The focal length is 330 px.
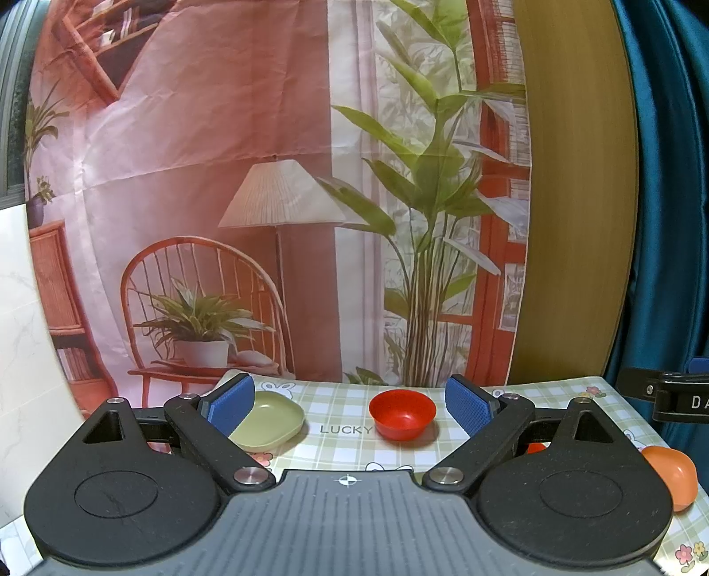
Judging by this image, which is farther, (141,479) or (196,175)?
(196,175)

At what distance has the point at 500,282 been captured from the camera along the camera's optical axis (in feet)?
2.133

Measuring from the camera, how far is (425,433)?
0.562 metres

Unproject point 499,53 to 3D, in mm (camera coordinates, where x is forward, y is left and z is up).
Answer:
(483, -305, 493)

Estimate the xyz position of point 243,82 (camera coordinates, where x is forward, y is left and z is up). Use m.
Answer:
(0.517, 0.202, 0.413)

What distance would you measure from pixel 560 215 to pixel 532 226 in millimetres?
79

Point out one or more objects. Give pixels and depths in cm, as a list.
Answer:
- table [337, 448]: 53.6 cm

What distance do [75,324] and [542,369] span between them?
4.130ft

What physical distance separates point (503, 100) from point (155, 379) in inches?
42.12

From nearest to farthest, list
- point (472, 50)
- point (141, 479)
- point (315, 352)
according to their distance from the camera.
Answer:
point (141, 479) → point (472, 50) → point (315, 352)

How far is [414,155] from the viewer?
22.43 inches

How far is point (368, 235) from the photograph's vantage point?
63.1 cm

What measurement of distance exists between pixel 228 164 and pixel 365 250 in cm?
31.8

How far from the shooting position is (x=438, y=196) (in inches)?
23.47

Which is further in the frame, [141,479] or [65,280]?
[65,280]

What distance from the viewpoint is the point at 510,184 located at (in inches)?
22.74

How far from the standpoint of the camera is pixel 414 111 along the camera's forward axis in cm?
54.0

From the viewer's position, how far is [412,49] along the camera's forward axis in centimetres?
49.4
